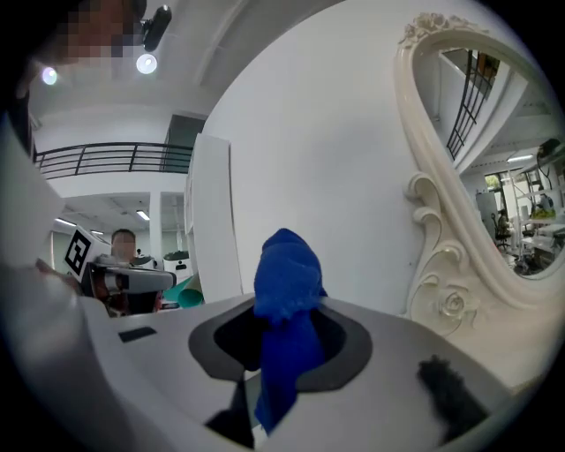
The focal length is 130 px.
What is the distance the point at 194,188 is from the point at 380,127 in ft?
2.98

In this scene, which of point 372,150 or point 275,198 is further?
point 275,198

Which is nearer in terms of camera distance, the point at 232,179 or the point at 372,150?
the point at 372,150

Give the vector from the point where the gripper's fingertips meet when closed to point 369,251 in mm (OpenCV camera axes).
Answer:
(208, 3, 174)

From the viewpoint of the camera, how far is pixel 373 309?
10.40 inches

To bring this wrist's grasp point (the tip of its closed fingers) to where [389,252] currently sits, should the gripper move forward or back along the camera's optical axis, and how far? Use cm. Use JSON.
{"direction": "forward", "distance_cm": 13.9}

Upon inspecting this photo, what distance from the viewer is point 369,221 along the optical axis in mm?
278

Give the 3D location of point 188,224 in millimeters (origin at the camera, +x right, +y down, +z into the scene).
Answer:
(-971, -30, 1182)

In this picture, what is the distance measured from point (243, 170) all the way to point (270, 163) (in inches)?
10.73

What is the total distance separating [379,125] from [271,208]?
0.45 metres

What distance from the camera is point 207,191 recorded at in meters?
0.76

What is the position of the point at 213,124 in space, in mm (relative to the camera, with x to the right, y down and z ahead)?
(-1009, -1477, 1478)

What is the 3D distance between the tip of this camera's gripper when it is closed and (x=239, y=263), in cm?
80.2

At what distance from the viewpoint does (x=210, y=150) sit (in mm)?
789

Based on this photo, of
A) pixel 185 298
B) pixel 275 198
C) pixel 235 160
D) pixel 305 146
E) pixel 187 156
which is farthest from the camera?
pixel 187 156

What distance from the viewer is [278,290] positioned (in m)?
0.08

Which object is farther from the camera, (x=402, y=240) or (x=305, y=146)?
(x=305, y=146)

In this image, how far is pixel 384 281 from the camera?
0.828ft

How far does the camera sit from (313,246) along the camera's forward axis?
402 mm

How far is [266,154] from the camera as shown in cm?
55.4

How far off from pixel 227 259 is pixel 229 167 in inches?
25.63

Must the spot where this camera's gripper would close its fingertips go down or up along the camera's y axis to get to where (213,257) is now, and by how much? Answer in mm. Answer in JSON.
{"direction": "down", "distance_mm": 127}

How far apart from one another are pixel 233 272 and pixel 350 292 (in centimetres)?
71.8

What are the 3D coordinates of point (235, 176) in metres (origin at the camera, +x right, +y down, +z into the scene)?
(-0.321, -0.339, 0.814)

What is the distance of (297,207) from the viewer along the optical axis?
1.444ft

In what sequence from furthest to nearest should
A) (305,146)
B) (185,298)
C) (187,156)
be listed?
(187,156) → (185,298) → (305,146)

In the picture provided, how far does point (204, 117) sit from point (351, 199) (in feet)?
16.62
